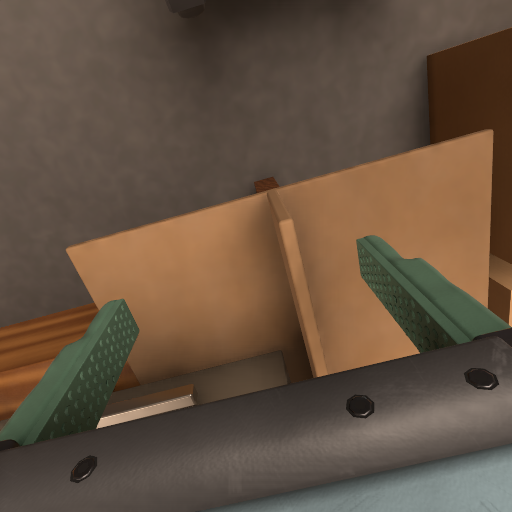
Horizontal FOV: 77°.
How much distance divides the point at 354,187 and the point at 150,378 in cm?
24.0

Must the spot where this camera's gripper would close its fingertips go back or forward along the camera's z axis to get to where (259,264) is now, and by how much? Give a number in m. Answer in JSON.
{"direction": "forward", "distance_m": 0.100}

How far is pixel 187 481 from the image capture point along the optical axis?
0.05 meters

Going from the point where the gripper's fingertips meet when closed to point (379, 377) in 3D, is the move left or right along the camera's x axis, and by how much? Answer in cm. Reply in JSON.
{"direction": "right", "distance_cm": 2.9}

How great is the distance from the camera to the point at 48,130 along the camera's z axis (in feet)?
2.83

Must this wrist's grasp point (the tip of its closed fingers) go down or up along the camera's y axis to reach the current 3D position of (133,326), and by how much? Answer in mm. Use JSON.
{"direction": "down", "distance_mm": 19}

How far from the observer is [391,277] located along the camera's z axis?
0.11m

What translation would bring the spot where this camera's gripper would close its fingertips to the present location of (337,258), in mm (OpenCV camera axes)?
(71, -13, 102)

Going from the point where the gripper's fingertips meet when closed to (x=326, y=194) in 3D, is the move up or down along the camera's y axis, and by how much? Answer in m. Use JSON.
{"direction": "up", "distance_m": 0.059}

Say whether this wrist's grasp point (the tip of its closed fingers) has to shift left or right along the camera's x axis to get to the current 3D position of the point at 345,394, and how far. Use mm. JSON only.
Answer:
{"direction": "right", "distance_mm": 22}

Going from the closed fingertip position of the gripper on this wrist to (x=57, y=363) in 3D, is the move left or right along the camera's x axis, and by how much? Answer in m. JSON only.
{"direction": "left", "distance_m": 0.064}

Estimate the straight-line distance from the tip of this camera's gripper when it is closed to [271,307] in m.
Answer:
0.12

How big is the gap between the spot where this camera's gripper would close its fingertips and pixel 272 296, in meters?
0.12

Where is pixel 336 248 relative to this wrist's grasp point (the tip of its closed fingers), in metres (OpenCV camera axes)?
(0.069, -0.021, 0.098)

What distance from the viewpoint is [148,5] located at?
0.77 metres

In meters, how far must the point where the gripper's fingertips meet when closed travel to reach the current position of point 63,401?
0.08

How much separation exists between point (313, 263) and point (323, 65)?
0.78m

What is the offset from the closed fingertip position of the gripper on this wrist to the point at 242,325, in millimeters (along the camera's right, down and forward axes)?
(-5, 45, 122)

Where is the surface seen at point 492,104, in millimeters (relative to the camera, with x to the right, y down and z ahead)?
(496, -318, 670)

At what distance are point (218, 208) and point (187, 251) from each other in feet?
0.14
